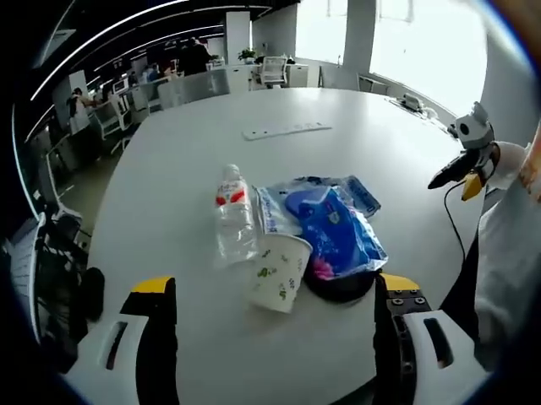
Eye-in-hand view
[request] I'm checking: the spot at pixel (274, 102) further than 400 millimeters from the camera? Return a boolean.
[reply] true
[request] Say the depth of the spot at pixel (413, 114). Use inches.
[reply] 37.5
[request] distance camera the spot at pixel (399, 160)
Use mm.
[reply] 441
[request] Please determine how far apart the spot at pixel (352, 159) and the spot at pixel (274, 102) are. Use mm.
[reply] 494
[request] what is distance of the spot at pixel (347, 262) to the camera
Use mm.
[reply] 202
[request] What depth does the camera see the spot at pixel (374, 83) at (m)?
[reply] 1.673
